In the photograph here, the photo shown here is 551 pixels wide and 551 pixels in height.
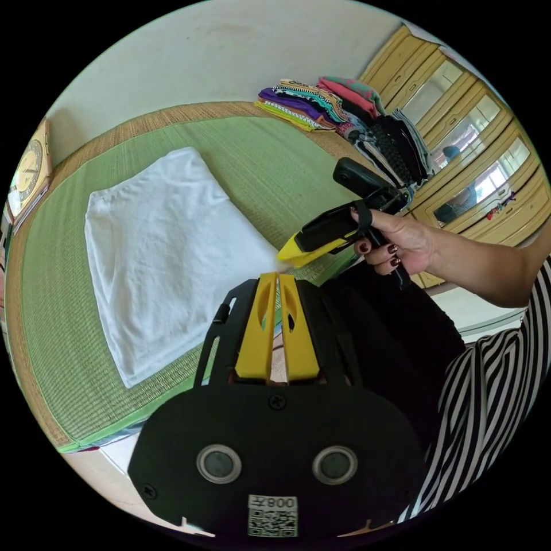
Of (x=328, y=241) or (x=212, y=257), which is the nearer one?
(x=328, y=241)

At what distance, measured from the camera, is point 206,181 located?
0.931ft

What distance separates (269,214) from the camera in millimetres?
309

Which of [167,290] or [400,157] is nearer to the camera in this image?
[167,290]

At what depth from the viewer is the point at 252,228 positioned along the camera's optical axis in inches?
10.45

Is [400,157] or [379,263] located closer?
[379,263]

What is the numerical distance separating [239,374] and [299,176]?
0.479m

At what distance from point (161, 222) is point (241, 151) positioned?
321 millimetres

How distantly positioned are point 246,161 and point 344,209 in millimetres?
341

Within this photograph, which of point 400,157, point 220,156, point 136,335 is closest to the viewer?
point 136,335

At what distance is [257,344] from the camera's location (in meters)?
0.073

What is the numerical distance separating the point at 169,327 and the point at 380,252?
298mm

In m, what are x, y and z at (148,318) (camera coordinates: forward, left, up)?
(0.186, 0.187, -0.055)

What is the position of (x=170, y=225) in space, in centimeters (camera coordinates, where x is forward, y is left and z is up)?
(23.7, 18.8, 9.6)

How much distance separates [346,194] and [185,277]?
49.6cm

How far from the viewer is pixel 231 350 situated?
0.068 metres

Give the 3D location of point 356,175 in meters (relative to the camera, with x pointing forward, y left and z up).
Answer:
(0.175, -0.107, 0.141)

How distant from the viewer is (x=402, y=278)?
17.3 centimetres

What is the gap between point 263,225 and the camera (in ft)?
0.976

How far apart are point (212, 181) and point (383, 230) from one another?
32.3 centimetres

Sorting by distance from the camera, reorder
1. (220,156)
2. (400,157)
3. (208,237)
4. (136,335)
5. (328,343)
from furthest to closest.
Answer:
(400,157), (220,156), (208,237), (136,335), (328,343)

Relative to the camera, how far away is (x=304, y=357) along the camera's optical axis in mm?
67

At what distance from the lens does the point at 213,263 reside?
0.239 metres
